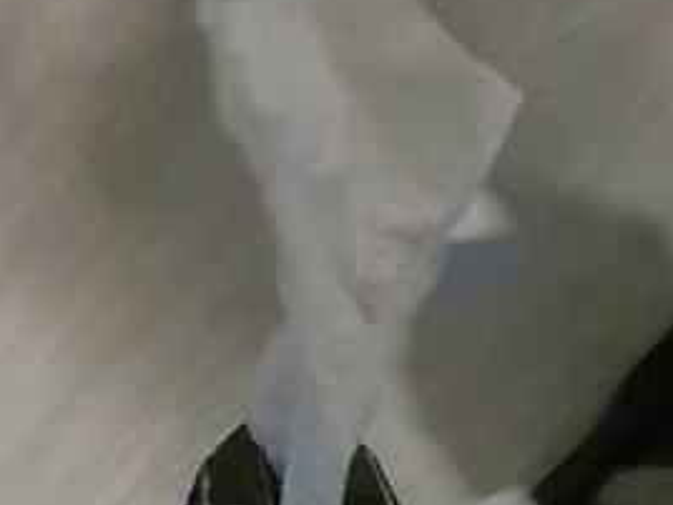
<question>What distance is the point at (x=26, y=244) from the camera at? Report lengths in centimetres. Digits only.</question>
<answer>58.3</answer>
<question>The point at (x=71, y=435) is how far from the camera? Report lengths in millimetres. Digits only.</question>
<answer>591</answer>
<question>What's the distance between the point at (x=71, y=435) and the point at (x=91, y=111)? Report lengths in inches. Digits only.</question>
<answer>7.5</answer>
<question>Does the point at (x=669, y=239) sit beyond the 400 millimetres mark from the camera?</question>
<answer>yes</answer>
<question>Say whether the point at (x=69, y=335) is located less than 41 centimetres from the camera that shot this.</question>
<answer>no</answer>
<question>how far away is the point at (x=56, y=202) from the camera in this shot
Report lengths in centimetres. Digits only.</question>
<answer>57.8</answer>
